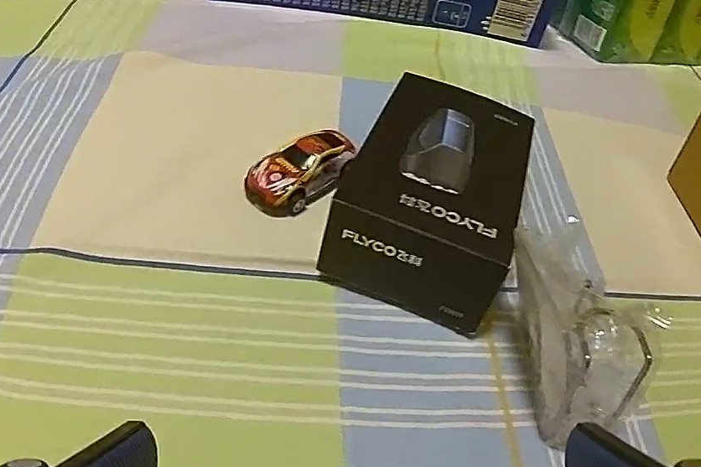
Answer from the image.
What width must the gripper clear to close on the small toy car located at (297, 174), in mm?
30 mm.
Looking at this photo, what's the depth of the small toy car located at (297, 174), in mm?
304 mm.
